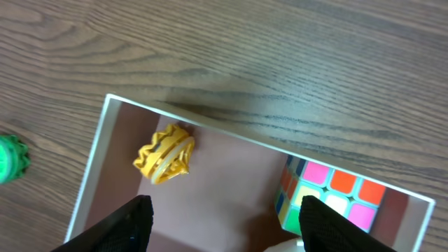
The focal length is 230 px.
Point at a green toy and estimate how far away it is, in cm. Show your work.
Position in the image: (15, 161)
Opposite edges: (15, 136), (15, 178)
Size in the image = 178 - 136 = 42 px
Real size ≈ 4.5 cm
Distance = focal length * real size / size in the image = 230 * 4.5 / 42 = 24.6 cm
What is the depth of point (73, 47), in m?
0.233
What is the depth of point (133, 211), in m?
0.078
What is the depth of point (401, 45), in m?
0.201
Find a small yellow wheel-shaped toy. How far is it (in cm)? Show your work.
Position in the image: (162, 160)
Opposite edges: (148, 178), (188, 134)
Size in the image = sqrt((188 - 148)^2 + (178 - 134)^2) = 59 px
Real size ≈ 4.7 cm
Distance = focal length * real size / size in the image = 230 * 4.7 / 59 = 18.3 cm
